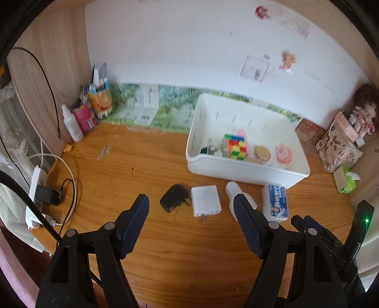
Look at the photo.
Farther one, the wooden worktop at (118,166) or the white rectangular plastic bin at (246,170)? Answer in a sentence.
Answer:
As for the wooden worktop at (118,166) and the white rectangular plastic bin at (246,170), the farther away is the wooden worktop.
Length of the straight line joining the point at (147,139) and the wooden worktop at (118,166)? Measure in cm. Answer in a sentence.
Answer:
The 3D distance between the point at (147,139) and the wooden worktop at (118,166) comes to 11.3cm.
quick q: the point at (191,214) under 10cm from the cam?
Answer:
No.
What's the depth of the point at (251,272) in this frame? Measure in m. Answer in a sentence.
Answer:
The point at (251,272) has a depth from the camera of 0.210m.
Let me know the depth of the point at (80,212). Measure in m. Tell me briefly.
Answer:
The camera is separated from the point at (80,212) by 0.253m.
